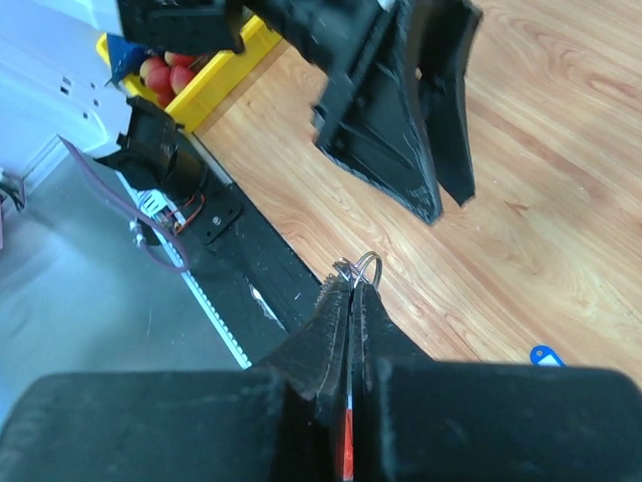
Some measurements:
Is distance camera to the point at (231,160) smaller than 40 cm? Answer: no
Is distance camera to the point at (348,290) smaller than 20 cm? Answer: yes
Is distance camera to the point at (346,163) smaller than 10 cm? Answer: no
Is distance camera to the point at (361,183) smaller than 28 cm? Answer: no
Is distance camera to the point at (29,73) smaller than 20 cm? Answer: no
Is distance camera to the point at (553,81) smaller than 30 cm? Answer: no
Can you tell how far the point at (432,211) is from the camera? Roughly is fine. Answer: around 25 cm
The point at (432,211) is how far from the point at (346,163)? Roughly is fine. Answer: around 6 cm
